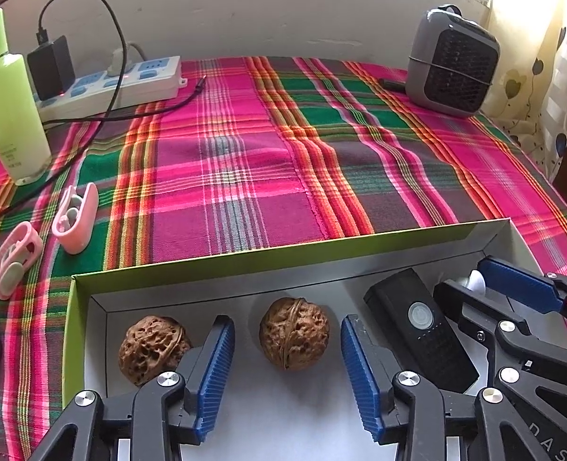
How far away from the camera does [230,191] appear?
0.18m

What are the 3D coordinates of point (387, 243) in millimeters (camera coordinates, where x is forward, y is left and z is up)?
(129, -48, -6)

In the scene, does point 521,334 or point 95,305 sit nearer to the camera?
point 521,334

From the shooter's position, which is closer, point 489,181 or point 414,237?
point 414,237

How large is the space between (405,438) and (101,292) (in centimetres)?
12.5

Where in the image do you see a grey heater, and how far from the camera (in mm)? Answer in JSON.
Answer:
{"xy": [452, 60], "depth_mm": 251}

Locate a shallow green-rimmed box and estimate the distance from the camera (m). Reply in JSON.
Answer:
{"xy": [287, 253], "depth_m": 0.116}

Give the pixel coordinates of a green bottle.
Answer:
(11, 116)

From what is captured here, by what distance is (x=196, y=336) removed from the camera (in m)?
0.12

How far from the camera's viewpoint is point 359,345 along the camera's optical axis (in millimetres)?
92

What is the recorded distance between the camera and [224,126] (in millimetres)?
229

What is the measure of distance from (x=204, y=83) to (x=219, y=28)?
18.2cm

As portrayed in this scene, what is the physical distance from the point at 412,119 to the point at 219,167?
220 mm

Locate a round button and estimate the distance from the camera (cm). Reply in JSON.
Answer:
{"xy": [421, 313], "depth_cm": 11.4}

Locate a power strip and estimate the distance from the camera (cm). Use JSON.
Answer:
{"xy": [138, 89], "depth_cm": 23.8}

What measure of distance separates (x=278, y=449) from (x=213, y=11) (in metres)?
0.51

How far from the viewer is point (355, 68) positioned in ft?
1.21

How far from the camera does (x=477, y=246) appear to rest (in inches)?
6.36

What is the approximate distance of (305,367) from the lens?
107mm

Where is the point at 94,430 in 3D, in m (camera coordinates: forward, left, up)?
(0.049, 0.049, -0.050)

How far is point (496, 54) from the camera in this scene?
232 millimetres

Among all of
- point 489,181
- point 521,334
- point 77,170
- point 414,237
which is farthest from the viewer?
point 489,181
